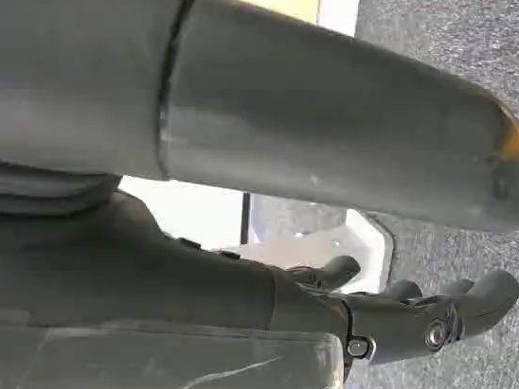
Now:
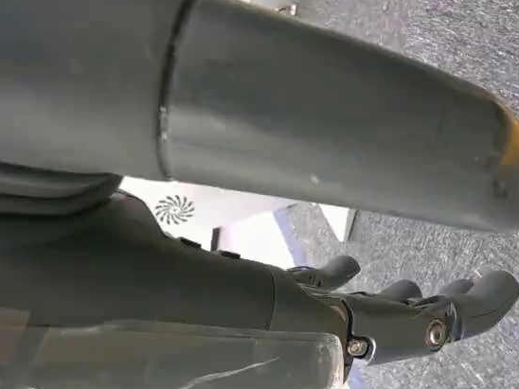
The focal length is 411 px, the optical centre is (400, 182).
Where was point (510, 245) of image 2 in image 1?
out of view
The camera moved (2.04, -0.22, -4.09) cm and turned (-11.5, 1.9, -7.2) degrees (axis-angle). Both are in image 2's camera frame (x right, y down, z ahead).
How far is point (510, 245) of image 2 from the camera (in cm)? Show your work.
In image 1: out of view, so can't triangulate
Depth by eye ~ 70.7 cm
